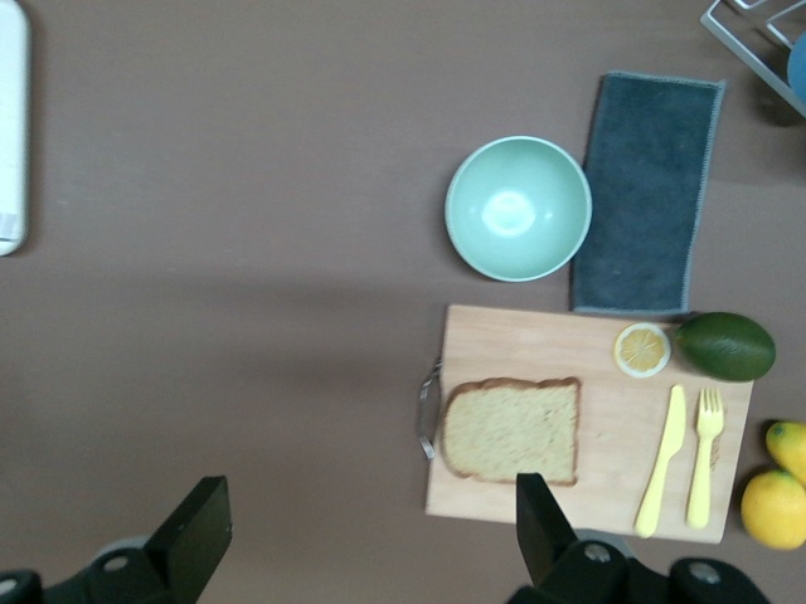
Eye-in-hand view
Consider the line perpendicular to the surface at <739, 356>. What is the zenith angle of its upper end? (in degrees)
Roughly 10 degrees

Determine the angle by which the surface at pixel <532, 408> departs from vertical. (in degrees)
Roughly 80 degrees

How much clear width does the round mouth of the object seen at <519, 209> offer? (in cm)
Roughly 12.7 centimetres

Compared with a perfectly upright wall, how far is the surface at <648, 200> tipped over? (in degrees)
Roughly 89 degrees

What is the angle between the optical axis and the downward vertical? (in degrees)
Roughly 8 degrees

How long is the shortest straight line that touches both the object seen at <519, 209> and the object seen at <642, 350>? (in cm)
Roughly 10.5 centimetres

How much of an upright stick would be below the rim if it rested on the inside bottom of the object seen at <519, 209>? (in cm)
Roughly 3.7 centimetres

